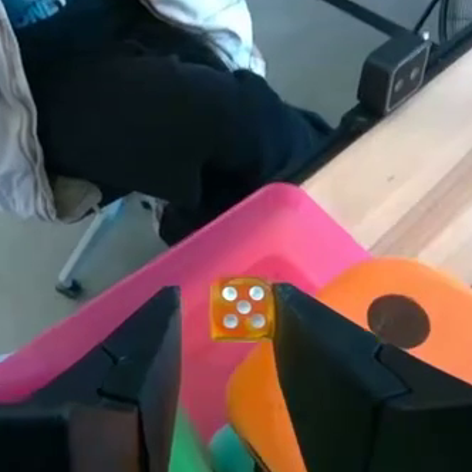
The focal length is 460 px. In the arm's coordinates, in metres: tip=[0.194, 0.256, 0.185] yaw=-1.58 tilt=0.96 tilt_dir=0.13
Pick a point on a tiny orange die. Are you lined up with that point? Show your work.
Tiny orange die: pixel (242, 309)
Going straight down, the gripper lands at: (236, 311)
Offset right in the picture ~ 0.002 m
Offset up in the picture ~ -0.001 m
Picture right, in the arm's axes = (cos(yaw), sin(yaw)) = (cos(-1.58), sin(-1.58)) = (-0.009, -1.000)
Picture up, in the arm's axes = (-sin(yaw), cos(yaw)) = (1.000, -0.009)
Move = offset right * picture right + offset up * picture up = 0.002 * (-0.009, -1.000) + (-0.001) * (1.000, -0.009) = (-0.001, -0.002) m
Goal = tip + move = (0.194, 0.256) + (-0.001, -0.002) = (0.193, 0.254) m
Distance to move = sqrt((-0.001)**2 + (-0.002)**2) = 0.002 m
Lined up (within 0.02 m)? 0.002 < 0.02, so yes
